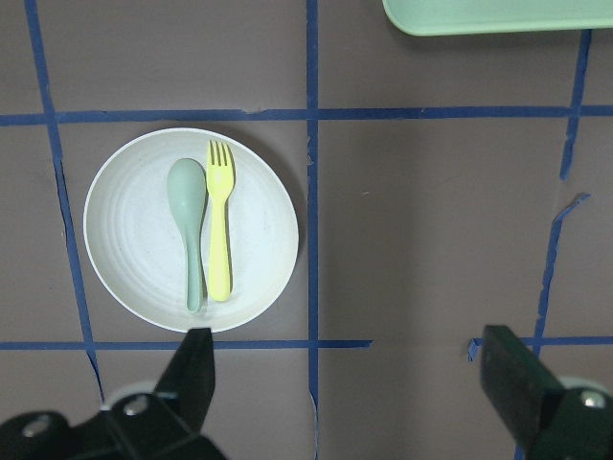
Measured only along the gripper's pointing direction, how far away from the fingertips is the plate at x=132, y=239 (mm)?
276 millimeters

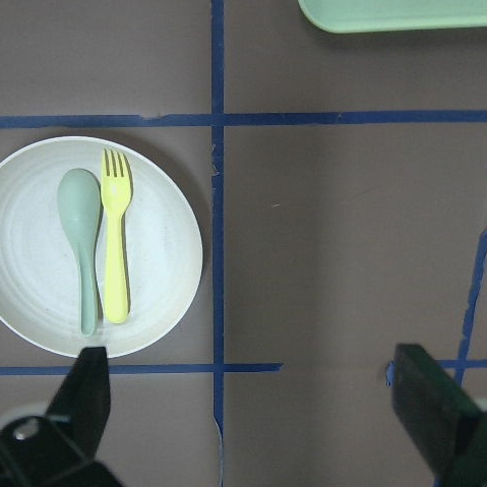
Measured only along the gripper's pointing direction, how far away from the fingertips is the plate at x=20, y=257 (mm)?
261 millimeters

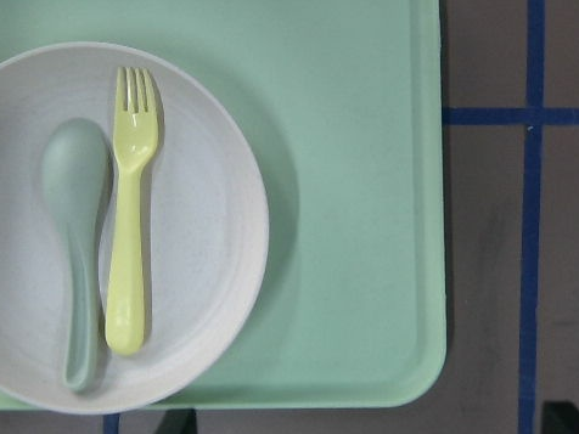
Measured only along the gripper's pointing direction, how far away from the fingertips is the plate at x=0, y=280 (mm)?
170 millimeters

